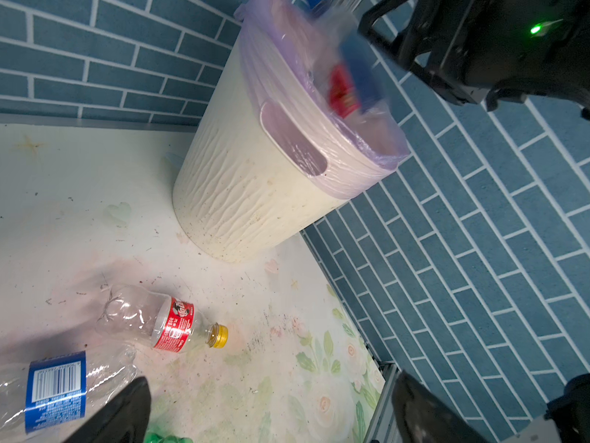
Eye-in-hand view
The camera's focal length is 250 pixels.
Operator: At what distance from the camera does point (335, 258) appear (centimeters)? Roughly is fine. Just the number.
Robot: 71
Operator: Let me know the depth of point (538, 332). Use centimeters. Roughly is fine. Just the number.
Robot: 51
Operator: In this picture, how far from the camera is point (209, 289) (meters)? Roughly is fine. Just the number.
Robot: 0.40
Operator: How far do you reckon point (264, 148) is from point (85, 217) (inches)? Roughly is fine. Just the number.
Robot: 11
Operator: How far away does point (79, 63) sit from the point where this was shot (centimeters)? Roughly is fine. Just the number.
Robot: 35
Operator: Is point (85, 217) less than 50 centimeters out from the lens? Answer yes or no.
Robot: yes
